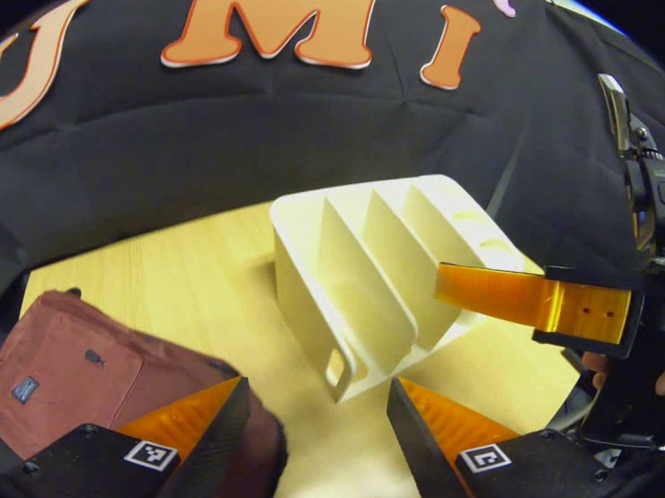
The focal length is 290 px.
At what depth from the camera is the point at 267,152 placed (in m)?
0.56

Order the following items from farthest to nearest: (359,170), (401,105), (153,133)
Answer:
1. (359,170)
2. (401,105)
3. (153,133)

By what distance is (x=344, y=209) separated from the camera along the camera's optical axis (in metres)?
0.42

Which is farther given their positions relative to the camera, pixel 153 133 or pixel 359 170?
pixel 359 170

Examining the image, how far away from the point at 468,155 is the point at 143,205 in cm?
97.4

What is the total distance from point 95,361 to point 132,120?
1.363 ft

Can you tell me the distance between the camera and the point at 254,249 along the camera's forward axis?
0.56 metres

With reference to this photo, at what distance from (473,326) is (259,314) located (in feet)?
1.26

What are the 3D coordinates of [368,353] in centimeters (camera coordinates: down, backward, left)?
(17.7, -40.1, -5.6)

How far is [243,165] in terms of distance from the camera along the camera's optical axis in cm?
55.3

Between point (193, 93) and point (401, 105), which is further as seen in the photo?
point (401, 105)

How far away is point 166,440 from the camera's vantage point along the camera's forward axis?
6.7 centimetres

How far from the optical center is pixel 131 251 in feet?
1.68

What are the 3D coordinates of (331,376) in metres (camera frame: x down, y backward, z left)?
(0.187, -0.338, 0.000)

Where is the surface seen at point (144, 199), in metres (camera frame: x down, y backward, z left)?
(-0.122, -0.482, 0.374)

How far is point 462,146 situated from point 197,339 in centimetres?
94.1

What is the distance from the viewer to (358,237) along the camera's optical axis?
0.34 meters

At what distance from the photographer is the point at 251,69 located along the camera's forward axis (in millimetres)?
381

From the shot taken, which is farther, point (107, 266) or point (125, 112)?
point (107, 266)

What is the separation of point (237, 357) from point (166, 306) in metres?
0.17

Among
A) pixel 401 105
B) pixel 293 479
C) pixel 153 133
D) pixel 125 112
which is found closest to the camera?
pixel 293 479

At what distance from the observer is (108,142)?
0.34 m

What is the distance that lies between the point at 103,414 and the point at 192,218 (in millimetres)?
500
